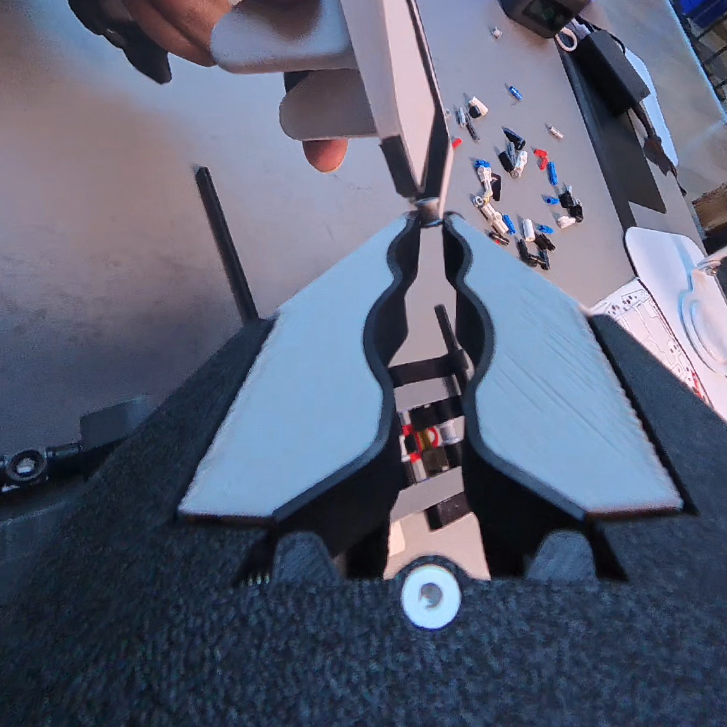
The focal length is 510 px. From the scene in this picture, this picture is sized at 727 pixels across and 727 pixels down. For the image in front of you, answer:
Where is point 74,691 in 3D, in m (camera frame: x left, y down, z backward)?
(0.025, 0.028, -0.057)

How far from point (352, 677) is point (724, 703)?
3.3cm

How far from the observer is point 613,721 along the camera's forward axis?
4.7 cm

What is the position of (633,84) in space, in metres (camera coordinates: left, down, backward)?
(-0.319, -0.329, -0.513)

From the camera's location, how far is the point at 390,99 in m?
0.12

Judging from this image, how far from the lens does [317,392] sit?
8.4cm

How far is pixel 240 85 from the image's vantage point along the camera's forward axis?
272 mm

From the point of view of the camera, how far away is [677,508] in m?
0.06

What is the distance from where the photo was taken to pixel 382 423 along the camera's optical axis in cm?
7.8

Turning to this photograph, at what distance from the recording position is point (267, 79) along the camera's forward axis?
281mm

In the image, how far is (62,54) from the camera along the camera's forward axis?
229 millimetres

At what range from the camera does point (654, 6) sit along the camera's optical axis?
3.28m

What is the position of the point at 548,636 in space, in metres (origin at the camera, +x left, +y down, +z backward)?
(-0.018, 0.025, -0.052)
